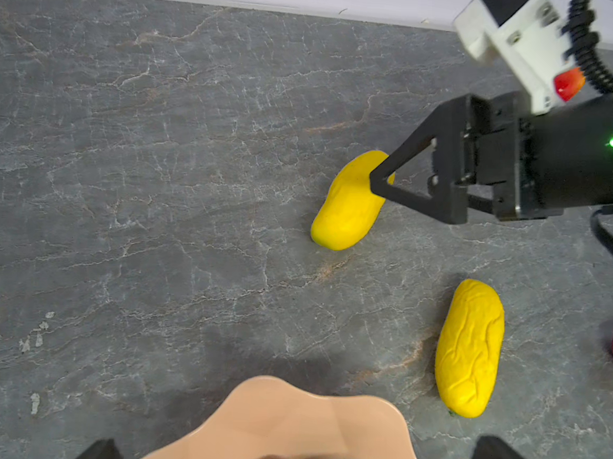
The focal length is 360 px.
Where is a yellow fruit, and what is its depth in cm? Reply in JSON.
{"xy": [470, 340], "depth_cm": 31.0}
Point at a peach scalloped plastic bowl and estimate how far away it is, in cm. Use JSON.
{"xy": [341, 440], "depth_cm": 27.4}
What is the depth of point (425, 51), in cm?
50.2
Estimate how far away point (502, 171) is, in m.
0.199
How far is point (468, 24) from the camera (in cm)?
23.2
